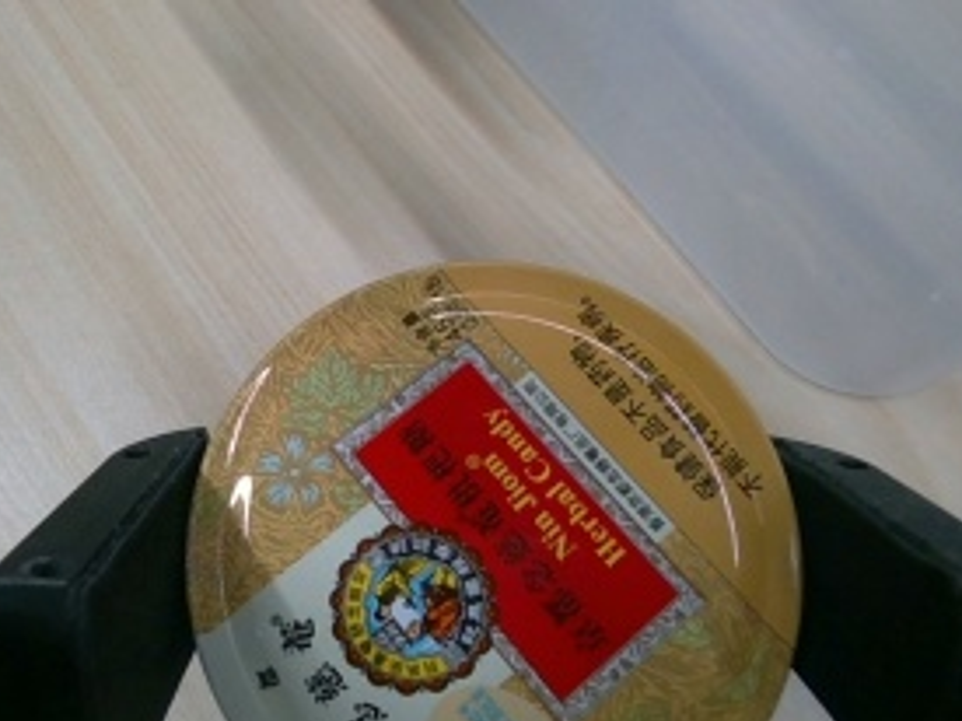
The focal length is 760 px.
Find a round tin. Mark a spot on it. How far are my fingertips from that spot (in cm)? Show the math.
Where the fingertips would meet: pixel (464, 463), depth ≈ 11.2 cm
Round tin: pixel (494, 589), depth ≈ 8.0 cm
Forward = object depth - fingertip depth = 8.0 - 11.2 = -3.2 cm
Right of the fingertips ≈ 0.1 cm
Down from the fingertips ≈ 1.1 cm
Straight-line distance = √(forward² + right² + down²) = √((-3.2)² + 0.1² + 1.1²) = 3.4 cm
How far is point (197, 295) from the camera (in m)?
0.171
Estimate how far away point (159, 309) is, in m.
0.170
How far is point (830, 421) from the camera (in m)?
0.166
